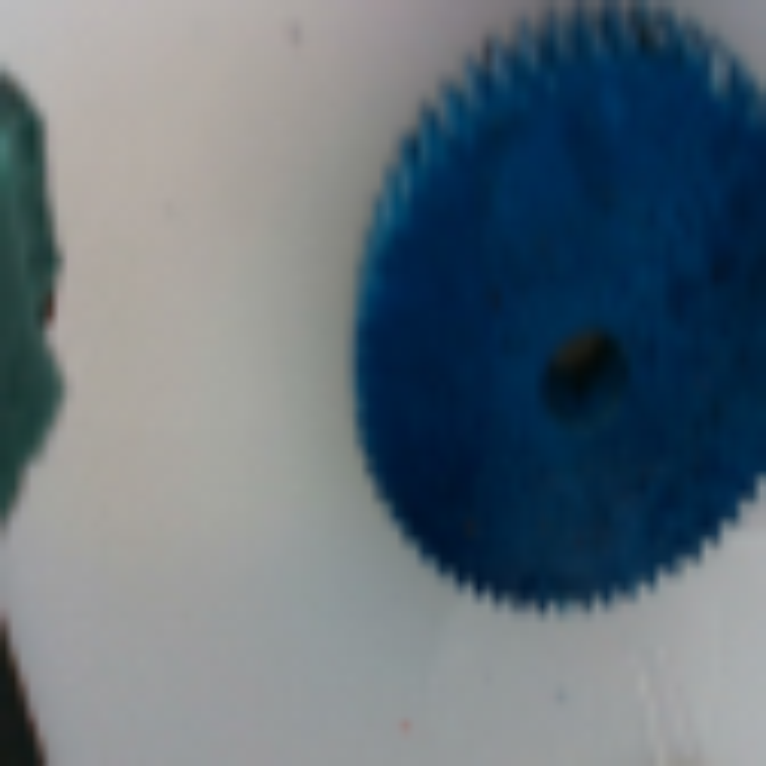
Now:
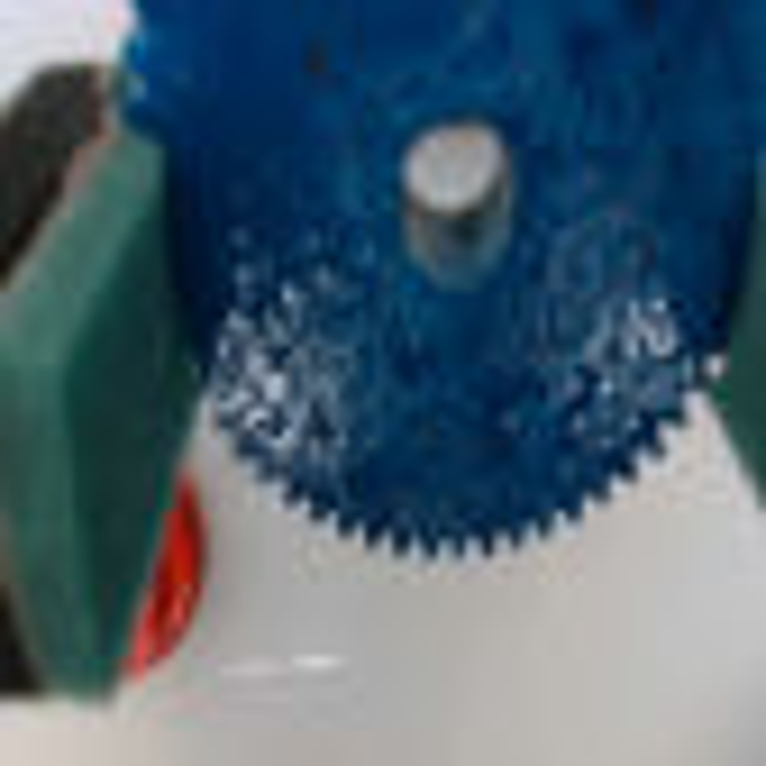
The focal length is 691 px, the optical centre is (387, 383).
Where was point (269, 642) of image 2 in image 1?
out of view
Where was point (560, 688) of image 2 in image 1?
out of view
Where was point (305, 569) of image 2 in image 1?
out of view
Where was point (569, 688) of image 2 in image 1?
out of view
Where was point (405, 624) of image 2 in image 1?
out of view
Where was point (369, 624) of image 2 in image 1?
out of view
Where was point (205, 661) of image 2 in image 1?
out of view
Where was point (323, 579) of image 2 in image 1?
out of view
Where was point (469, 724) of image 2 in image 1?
out of view
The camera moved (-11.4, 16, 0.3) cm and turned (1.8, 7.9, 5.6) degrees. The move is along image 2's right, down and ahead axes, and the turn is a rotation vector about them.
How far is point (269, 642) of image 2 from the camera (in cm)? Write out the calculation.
Match in image 1: out of view, so can't triangulate
Depth ≈ 24.4 cm
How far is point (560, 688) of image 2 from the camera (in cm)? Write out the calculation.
Match in image 1: out of view, so can't triangulate
Depth ≈ 26.7 cm
